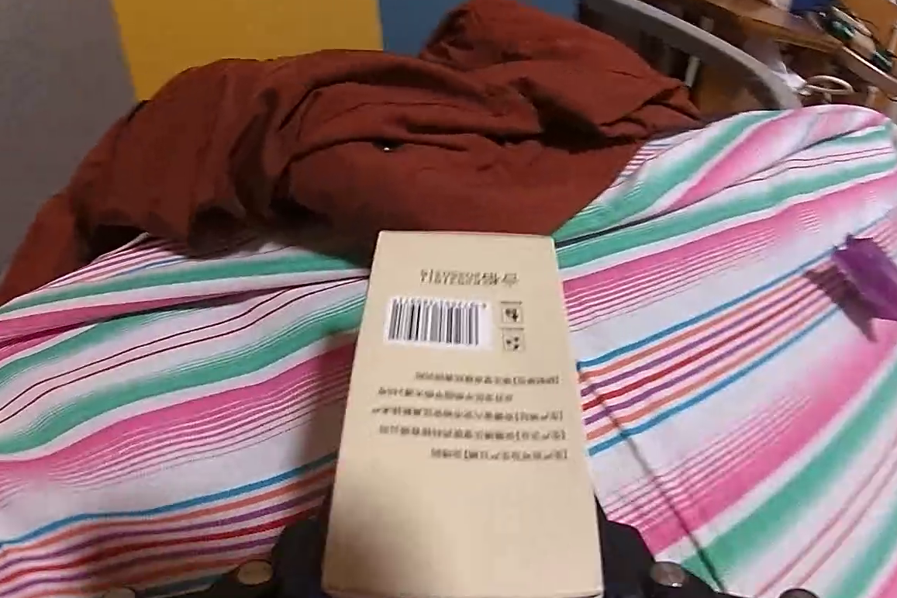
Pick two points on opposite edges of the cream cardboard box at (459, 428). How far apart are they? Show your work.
True size: about 4.8 cm
Edge pixels: (341, 426), (583, 431)
Size in pixels = sqrt((583 - 341)^2 + (431 - 426)^2) = 242 px
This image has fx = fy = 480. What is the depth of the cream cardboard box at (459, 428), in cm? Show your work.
Distance = focal length * true size / size in pixels = 480 * 4.8 / 242 = 9.5 cm
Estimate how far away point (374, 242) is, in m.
0.18
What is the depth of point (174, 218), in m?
0.19
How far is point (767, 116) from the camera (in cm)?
31.2
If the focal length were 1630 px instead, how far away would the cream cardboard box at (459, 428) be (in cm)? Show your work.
Distance = focal length * true size / size in pixels = 1630 * 4.8 / 242 = 32.3 cm
